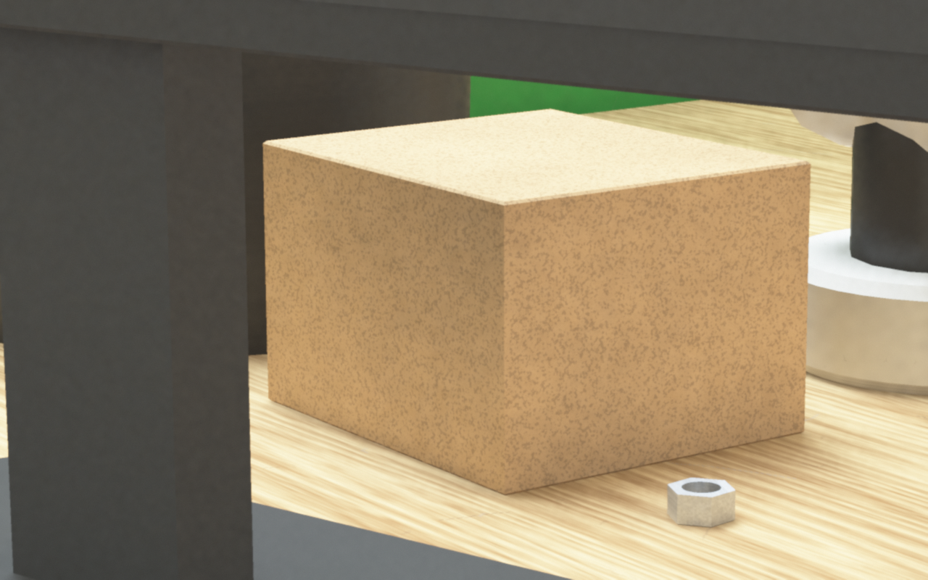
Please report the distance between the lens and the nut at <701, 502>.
Around 70.0 cm.

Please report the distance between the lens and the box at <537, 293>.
Around 72.3 cm.

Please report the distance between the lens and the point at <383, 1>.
Around 52.1 cm.

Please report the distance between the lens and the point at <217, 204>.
Around 59.5 cm.

